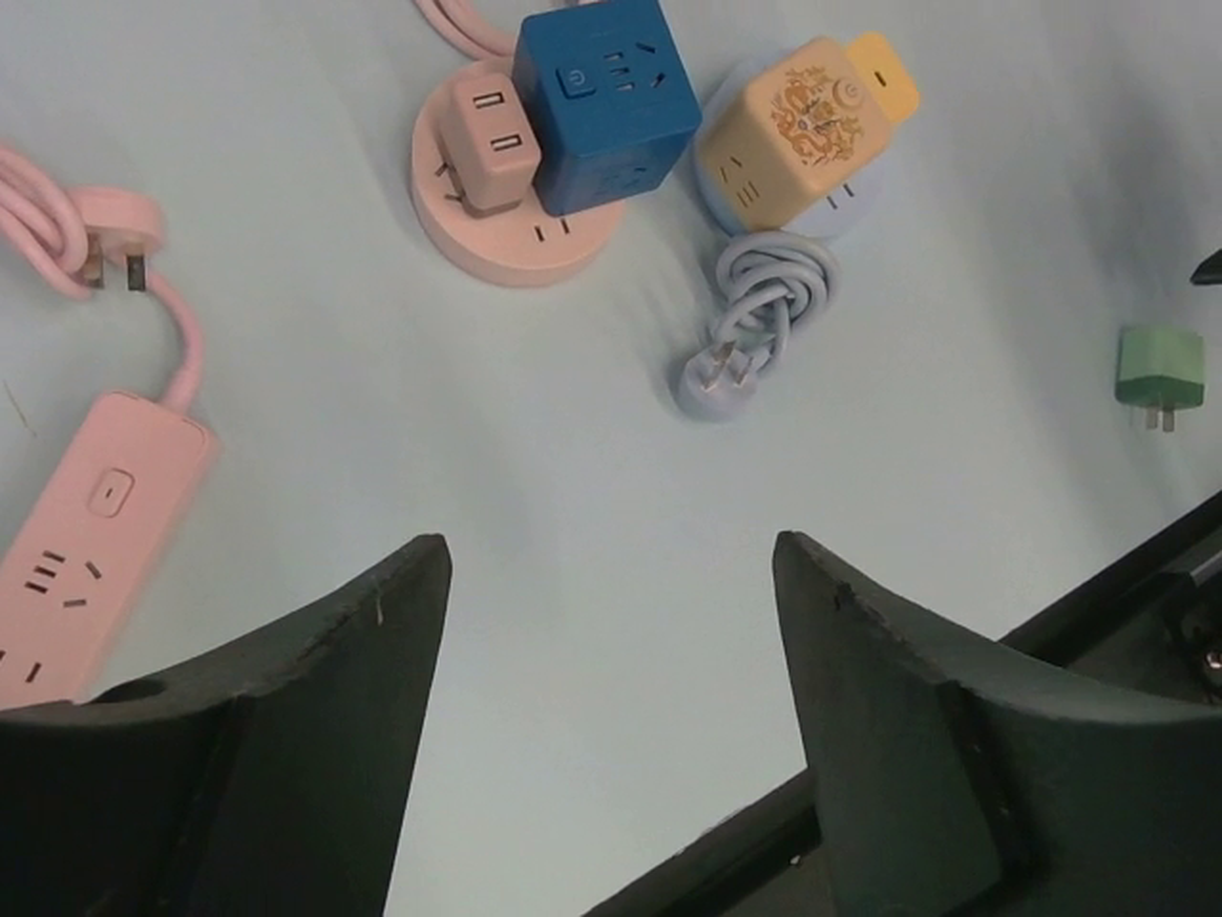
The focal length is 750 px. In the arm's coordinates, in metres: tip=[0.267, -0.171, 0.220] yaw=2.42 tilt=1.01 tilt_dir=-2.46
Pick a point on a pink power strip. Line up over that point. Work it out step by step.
Pink power strip: at (83, 554)
Going straight down, the gripper lands at: (499, 546)
Offset right in the image ≈ -0.161 m
Offset up in the image ≈ -0.002 m
Image right, in the arm's axes = (cos(yaw), sin(yaw)) = (cos(2.42), sin(2.42)) = (-0.751, 0.661)
Image up, in the arm's axes = (-sin(yaw), cos(yaw)) = (-0.661, -0.751)
Move = offset right × image right + offset up × image up = -0.161 × (-0.751, 0.661) + (-0.002) × (-0.661, -0.751) = (0.122, -0.105) m
Target = tip + move = (0.267, -0.171) + (0.122, -0.105) = (0.389, -0.276) m
Distance to move = √(0.122² + (-0.105)²) = 0.161 m
Already lined up (within 0.02 m)? 0.161 ≥ 0.02, so no
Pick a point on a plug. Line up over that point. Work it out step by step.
Plug: at (600, 77)
Going straight down, the gripper lands at: (499, 546)
Offset right in the image ≈ 0.027 m
Offset up in the image ≈ 0.181 m
Image right, in the arm's axes = (cos(yaw), sin(yaw)) = (cos(2.42), sin(2.42)) = (-0.751, 0.661)
Image up, in the arm's axes = (-sin(yaw), cos(yaw)) = (-0.661, -0.751)
Move = offset right × image right + offset up × image up = 0.027 × (-0.751, 0.661) + 0.181 × (-0.661, -0.751) = (-0.140, -0.118) m
Target = tip + move = (0.267, -0.171) + (-0.140, -0.118) = (0.127, -0.289) m
Distance to move = √((-0.140)² + (-0.118)²) = 0.183 m
Already lined up (within 0.02 m)? 0.183 ≥ 0.02, so no
